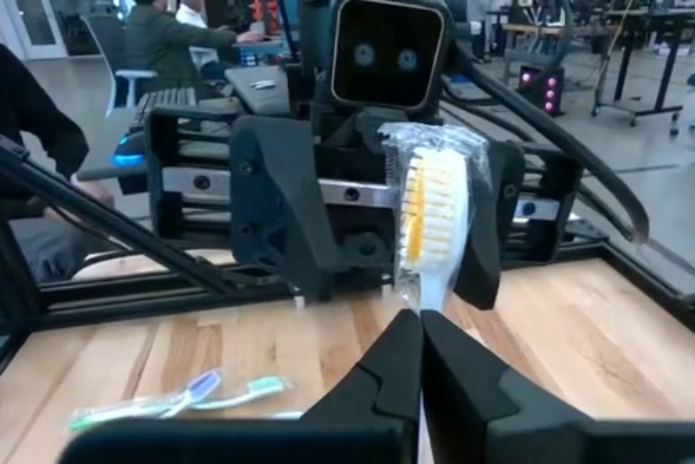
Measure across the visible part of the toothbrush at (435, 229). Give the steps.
True size ≈ 1.7 cm
Endpoints: (400, 227), (467, 232)
Size in the image = sqrt((467 - 400)^2 + (232 - 227)^2) = 67 px
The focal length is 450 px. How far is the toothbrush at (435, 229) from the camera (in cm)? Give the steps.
Depth = focal length * true size / size in the image = 450 * 1.7 / 67 = 11.4 cm
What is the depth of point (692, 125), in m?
4.287
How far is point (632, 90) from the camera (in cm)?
495.8
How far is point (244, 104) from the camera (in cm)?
100.5
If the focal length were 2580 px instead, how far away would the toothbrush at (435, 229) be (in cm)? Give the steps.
Depth = focal length * true size / size in the image = 2580 * 1.7 / 67 = 65.5 cm
